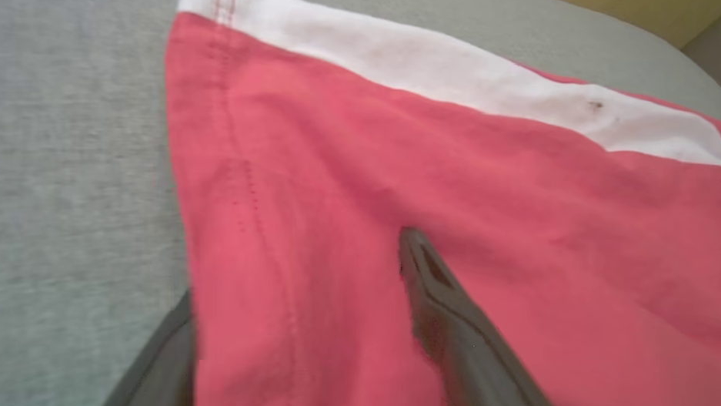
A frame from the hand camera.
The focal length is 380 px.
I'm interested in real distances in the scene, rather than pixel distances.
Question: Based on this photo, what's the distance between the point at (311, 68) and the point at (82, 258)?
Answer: ~0.09 meters.

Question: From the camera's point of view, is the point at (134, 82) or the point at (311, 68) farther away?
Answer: The point at (311, 68).

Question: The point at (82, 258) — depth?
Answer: ~0.08 meters.

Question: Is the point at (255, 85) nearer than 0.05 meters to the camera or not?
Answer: No.

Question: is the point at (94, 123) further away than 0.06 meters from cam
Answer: Yes.

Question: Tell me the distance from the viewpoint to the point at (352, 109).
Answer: ~0.13 meters.

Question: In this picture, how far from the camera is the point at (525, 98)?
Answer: ~0.17 meters.

